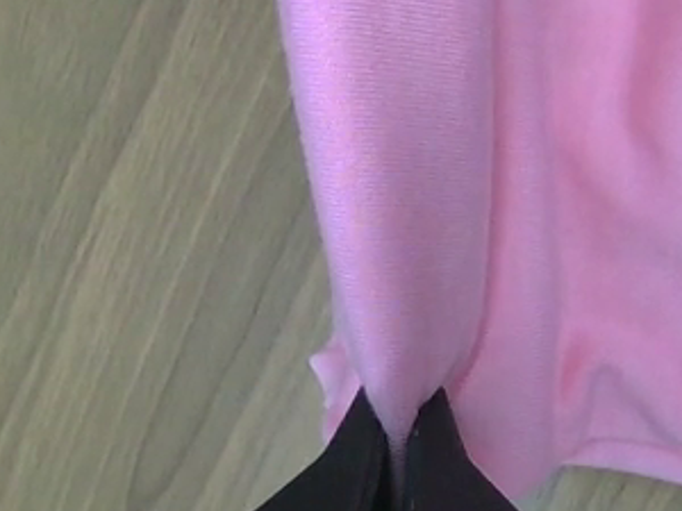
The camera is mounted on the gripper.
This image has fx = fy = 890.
farther from camera: the surface at [237, 391] or the surface at [367, 437]? surface at [237, 391]
Work out whether the surface at [221, 362] or the surface at [512, 482] is the more distant one. surface at [221, 362]
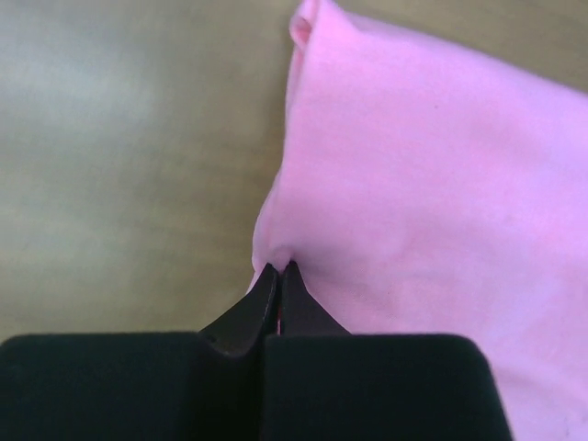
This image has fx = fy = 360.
farther from camera: the surface at [20, 100] or the surface at [94, 311]? surface at [94, 311]
Work out whether the surface at [98, 148] or the surface at [537, 267] is the more distant one. surface at [537, 267]
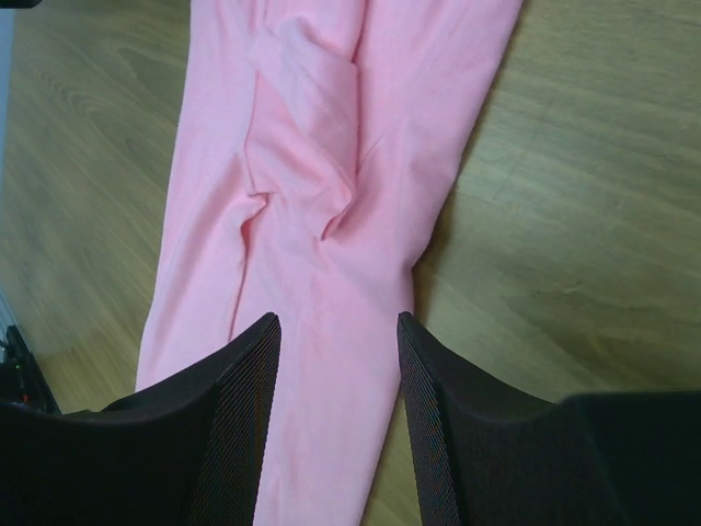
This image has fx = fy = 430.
farther from camera: the surface at [431, 30] or the surface at [674, 181]? surface at [431, 30]
Work out whether the surface at [320, 433] or the surface at [432, 135] is the more distant one. surface at [320, 433]
